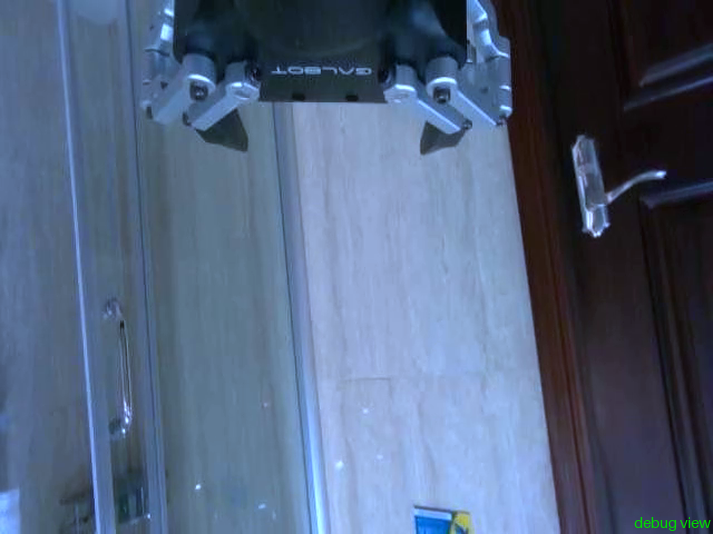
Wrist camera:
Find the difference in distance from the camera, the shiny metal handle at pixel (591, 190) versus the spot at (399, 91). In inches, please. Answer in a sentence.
The depth of the shiny metal handle at pixel (591, 190) exceeds that of the spot at (399, 91) by 22 inches.

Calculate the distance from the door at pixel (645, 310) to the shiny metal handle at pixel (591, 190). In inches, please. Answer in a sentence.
The Euclidean distance from the door at pixel (645, 310) to the shiny metal handle at pixel (591, 190) measures 8 inches.

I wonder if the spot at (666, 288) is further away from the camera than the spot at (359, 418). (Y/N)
N

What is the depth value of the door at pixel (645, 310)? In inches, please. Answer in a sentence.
Relative to the camera, the door at pixel (645, 310) sits at a depth of 26 inches.

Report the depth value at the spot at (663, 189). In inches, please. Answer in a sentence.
In camera coordinates, the spot at (663, 189) has a depth of 26 inches.

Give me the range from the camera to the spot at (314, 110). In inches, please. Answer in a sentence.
The camera sees the spot at (314, 110) at a depth of 36 inches.

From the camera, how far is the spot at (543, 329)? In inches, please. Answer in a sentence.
In camera coordinates, the spot at (543, 329) has a depth of 26 inches.

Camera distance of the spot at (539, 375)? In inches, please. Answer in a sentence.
The estimated depth of the spot at (539, 375) from the camera is 26 inches.

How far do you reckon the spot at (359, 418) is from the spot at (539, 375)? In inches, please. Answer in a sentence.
Going straight from the spot at (359, 418) to the spot at (539, 375) covers 16 inches.

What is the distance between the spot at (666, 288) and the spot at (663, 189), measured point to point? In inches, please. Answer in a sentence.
Between the spot at (666, 288) and the spot at (663, 189), the distance is 5 inches.

